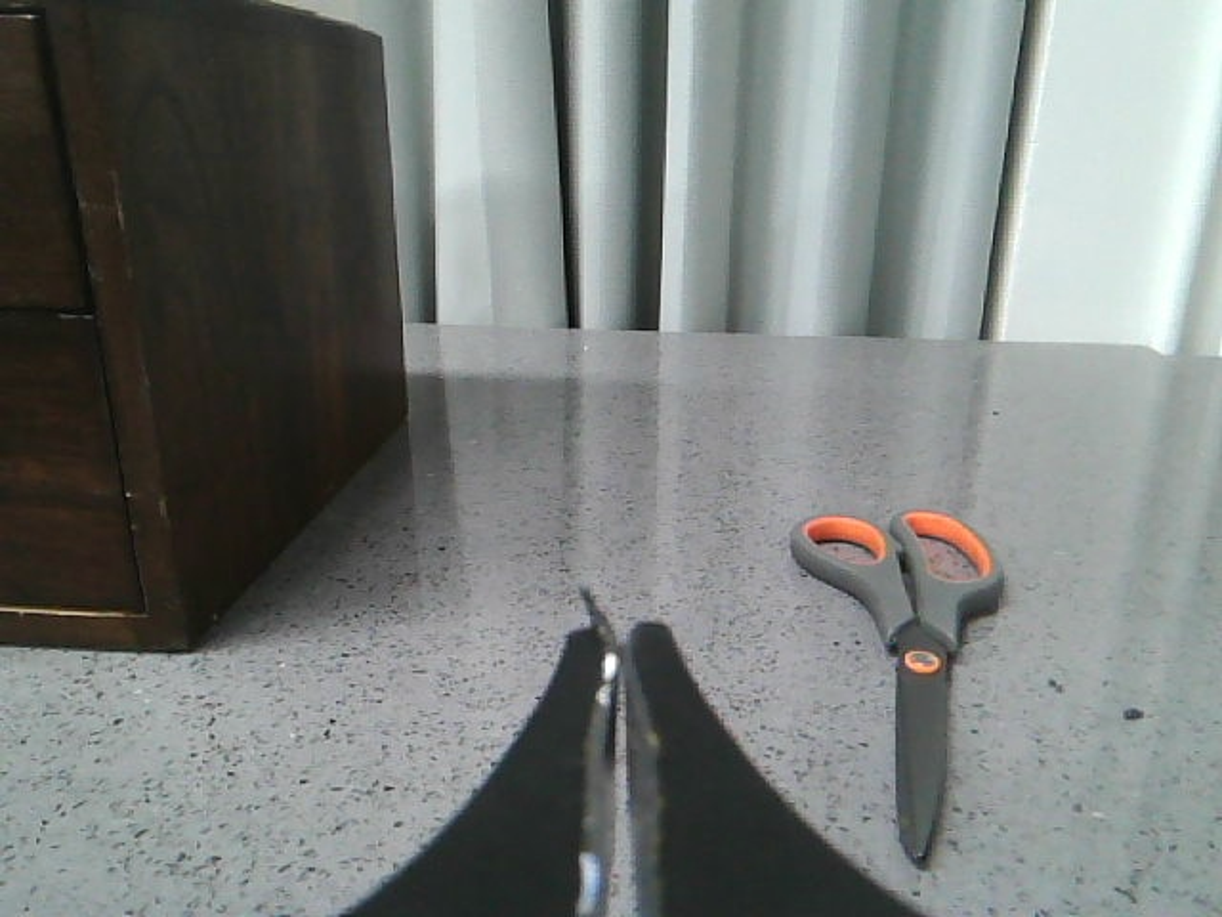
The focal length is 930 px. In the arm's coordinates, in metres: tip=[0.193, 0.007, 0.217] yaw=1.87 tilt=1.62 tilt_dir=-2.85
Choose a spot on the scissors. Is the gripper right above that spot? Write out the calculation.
Scissors: pixel (909, 640)
Going straight down, the gripper lands: below the picture
Gap right in the picture ~ 0.096 m
Gap up in the picture ~ 0.169 m
Picture right, in the arm's axes = (cos(yaw), sin(yaw)) = (cos(1.87), sin(1.87)) = (-0.295, 0.956)
Picture up, in the arm's axes = (-sin(yaw), cos(yaw)) = (-0.956, -0.295)
Move = gap right * picture right + gap up * picture up = 0.096 * (-0.295, 0.956) + 0.169 * (-0.956, -0.295) = (-0.190, 0.042) m
Goal = tip + move = (0.193, 0.007) + (-0.190, 0.042) = (0.003, 0.049) m
Length of the move = sqrt((-0.190)**2 + 0.042**2) = 0.195 m
Lined up (within 0.02 m)? 0.195 >= 0.02, so no
